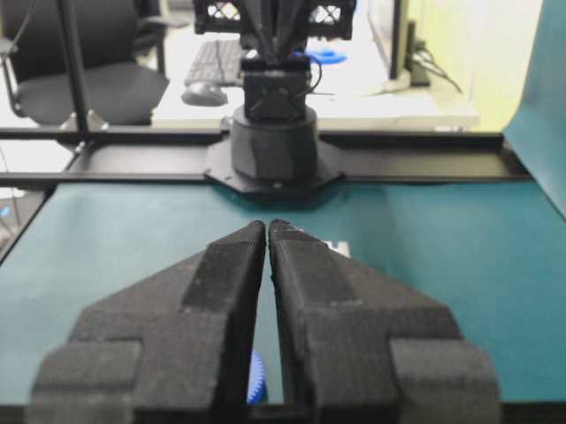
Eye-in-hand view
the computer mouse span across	1.8 inches
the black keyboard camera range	51.2 inches
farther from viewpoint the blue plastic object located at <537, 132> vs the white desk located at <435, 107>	the white desk
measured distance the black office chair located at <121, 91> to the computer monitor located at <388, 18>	39.9 inches
